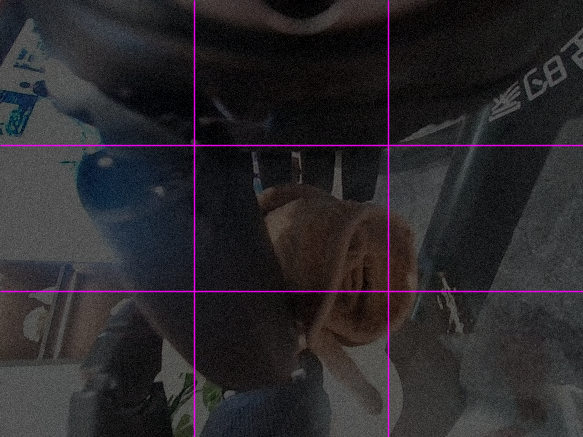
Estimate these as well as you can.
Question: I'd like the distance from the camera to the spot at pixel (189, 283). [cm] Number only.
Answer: 6.9

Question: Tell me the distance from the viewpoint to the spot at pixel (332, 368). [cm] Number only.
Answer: 10.6

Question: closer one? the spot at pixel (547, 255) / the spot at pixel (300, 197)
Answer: spot at pixel (300, 197)

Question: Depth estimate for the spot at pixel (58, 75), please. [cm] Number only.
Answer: 4.8

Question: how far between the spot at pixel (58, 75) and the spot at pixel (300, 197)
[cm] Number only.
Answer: 8.1

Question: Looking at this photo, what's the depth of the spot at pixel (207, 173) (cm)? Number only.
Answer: 5.9

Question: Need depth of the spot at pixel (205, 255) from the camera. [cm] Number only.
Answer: 6.6

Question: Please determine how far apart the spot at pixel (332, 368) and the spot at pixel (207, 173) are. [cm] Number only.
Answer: 8.7

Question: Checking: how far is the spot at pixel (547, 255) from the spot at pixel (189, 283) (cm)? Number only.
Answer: 61.6

